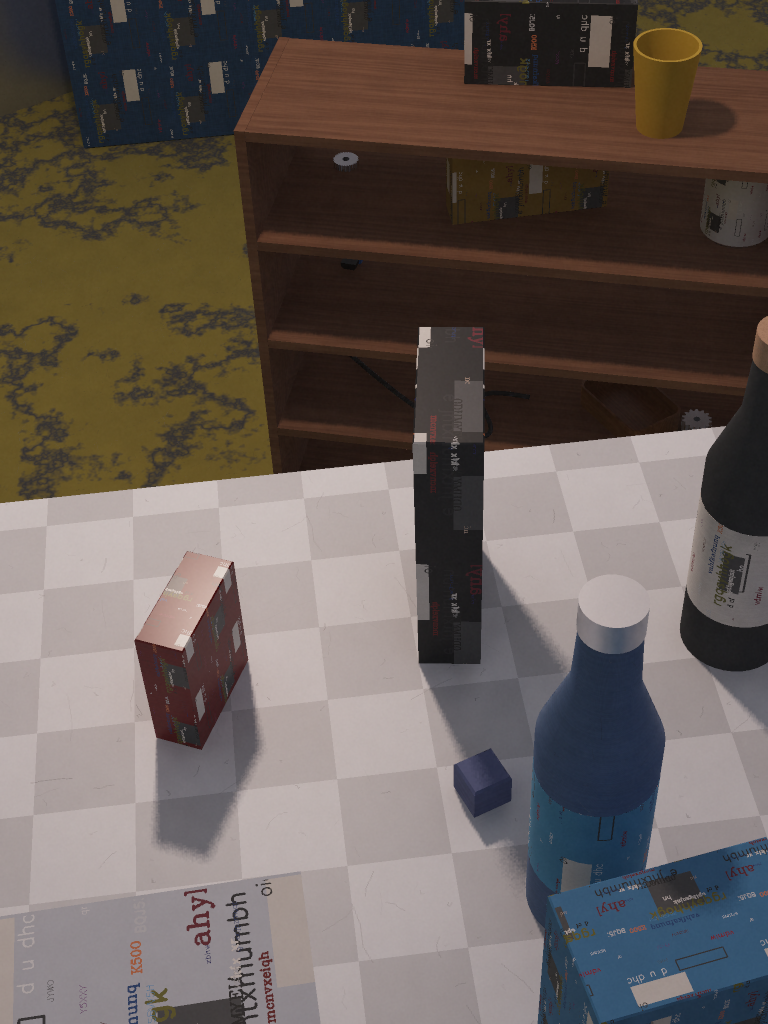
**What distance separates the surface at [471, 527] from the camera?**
approximately 0.848 meters

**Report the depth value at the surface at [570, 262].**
approximately 1.625 meters

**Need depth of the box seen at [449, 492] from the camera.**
approximately 0.830 meters

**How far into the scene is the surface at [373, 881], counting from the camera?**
approximately 0.830 meters

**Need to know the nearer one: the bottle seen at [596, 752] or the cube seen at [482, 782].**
the bottle

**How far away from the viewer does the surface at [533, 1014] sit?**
approximately 0.774 meters

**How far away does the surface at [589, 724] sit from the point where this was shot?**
approximately 0.690 meters

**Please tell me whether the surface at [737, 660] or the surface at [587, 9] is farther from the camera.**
the surface at [587, 9]

